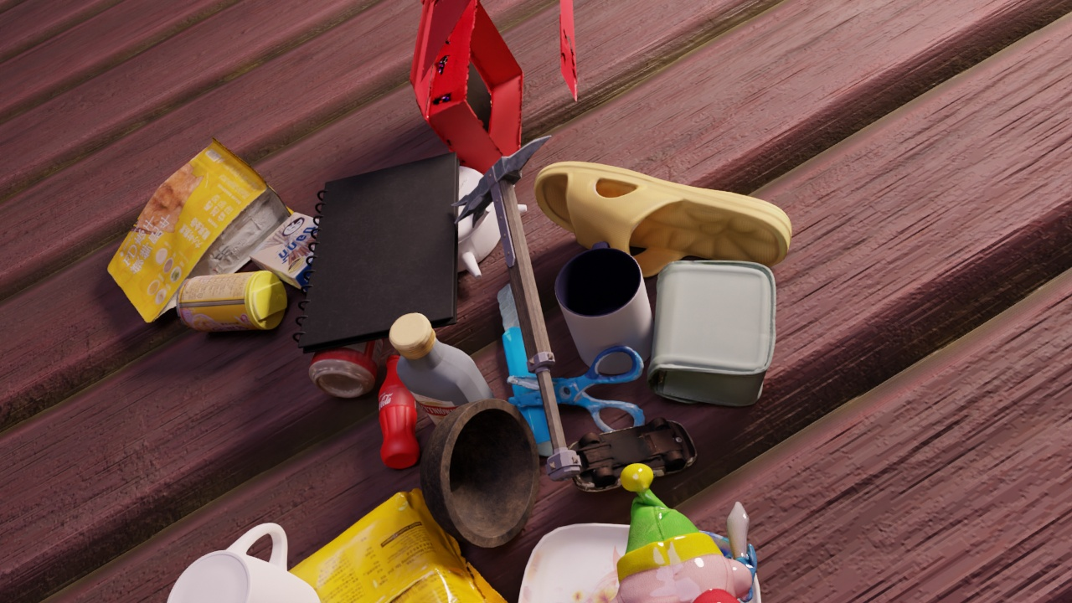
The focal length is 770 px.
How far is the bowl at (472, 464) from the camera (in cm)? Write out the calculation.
Opposite edges: (488, 398), (488, 548)
True size ≈ 12.8 cm
Apparent size = 548 - 398 = 150 px
Depth = focal length * true size / apparent size = 770 * 12.8 / 150 = 65.7 cm
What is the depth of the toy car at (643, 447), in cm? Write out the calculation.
Opposite edges: (572, 479), (696, 451)
True size ≈ 11.0 cm
Apparent size = sqrt((696 - 572)^2 + (479 - 451)^2) = 127 px
Depth = focal length * true size / apparent size = 770 * 11.0 / 127 = 66.7 cm
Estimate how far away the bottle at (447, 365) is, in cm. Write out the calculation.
Opposite edges: (398, 317), (463, 404)
True size ≈ 9.7 cm
Apparent size = sqrt((463 - 398)^2 + (404 - 317)^2) = 109 px
Depth = focal length * true size / apparent size = 770 * 9.7 / 109 = 68.5 cm
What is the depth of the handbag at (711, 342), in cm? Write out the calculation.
Opposite edges: (713, 261), (714, 405)
True size ≈ 13.0 cm
Apparent size = sqrt((714 - 713)^2 + (405 - 261)^2) = 144 px
Depth = focal length * true size / apparent size = 770 * 13.0 / 144 = 69.5 cm
